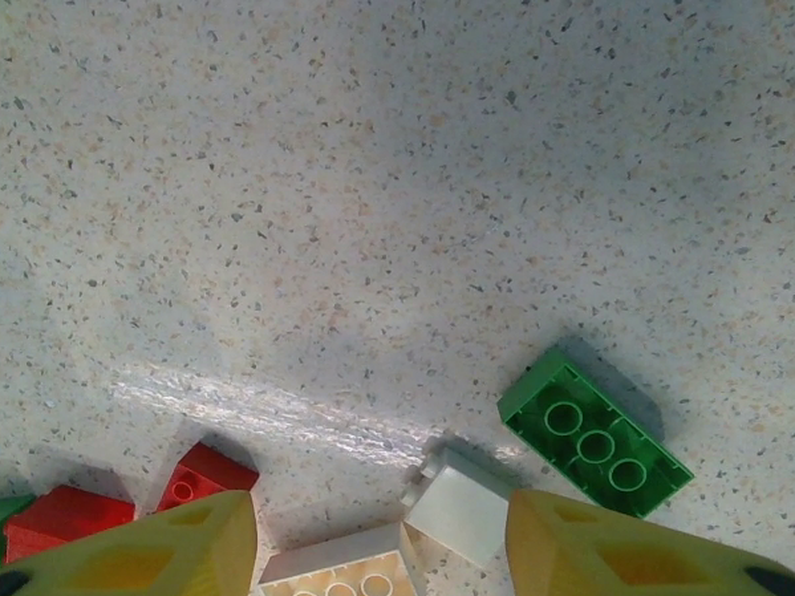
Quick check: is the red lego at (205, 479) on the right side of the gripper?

no

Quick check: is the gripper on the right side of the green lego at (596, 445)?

no

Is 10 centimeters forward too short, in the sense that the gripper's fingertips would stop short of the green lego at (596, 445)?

no

